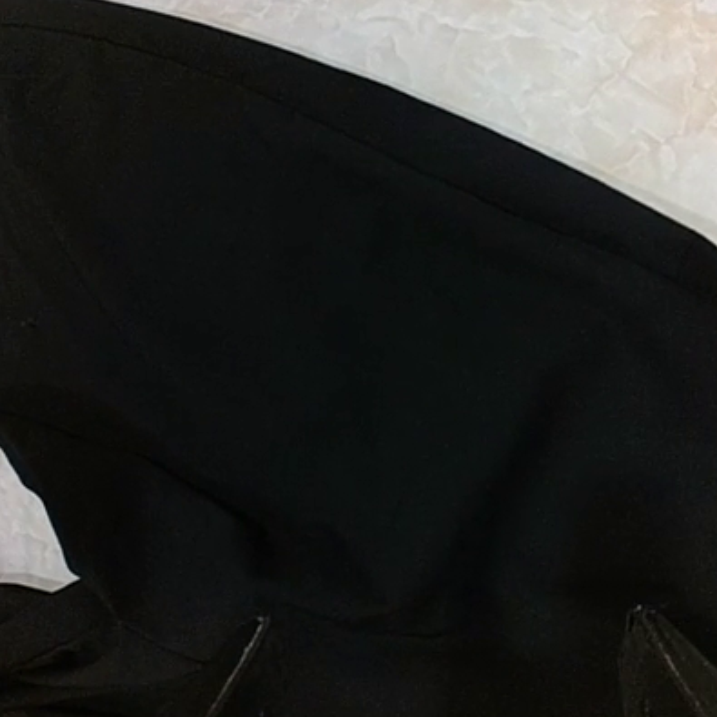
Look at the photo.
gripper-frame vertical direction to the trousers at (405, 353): Down
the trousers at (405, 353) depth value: 248 millimetres
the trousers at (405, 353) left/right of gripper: Left
